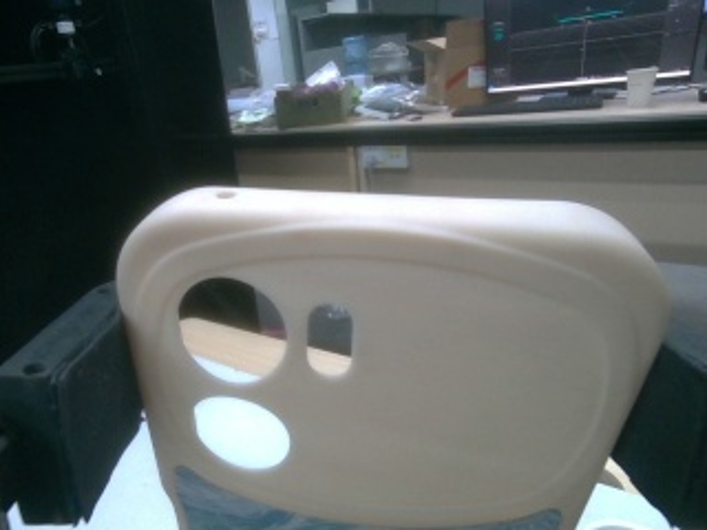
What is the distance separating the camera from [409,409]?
0.08 m

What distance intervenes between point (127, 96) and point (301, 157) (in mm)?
695

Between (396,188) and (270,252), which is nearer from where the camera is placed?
(270,252)

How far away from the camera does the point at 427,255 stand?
0.07 metres

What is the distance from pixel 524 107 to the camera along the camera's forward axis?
5.250 feet

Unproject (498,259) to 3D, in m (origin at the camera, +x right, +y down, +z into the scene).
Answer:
(0.020, -0.001, 0.068)

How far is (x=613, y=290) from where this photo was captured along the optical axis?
0.225ft

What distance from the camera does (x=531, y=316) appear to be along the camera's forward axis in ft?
0.23

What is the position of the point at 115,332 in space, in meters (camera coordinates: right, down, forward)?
(-0.039, 0.011, 0.074)

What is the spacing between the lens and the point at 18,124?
1127mm

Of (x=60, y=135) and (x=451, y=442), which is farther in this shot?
(x=60, y=135)

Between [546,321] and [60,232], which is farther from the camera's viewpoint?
[60,232]

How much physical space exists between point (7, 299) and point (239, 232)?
4.334 ft

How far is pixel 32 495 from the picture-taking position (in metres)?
0.07

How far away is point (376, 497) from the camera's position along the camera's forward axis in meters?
0.08

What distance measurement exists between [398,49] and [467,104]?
2022 millimetres

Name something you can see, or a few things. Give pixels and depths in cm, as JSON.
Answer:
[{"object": "phone case", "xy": [416, 374], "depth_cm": 7.5}]

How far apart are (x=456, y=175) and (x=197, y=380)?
1.63 m
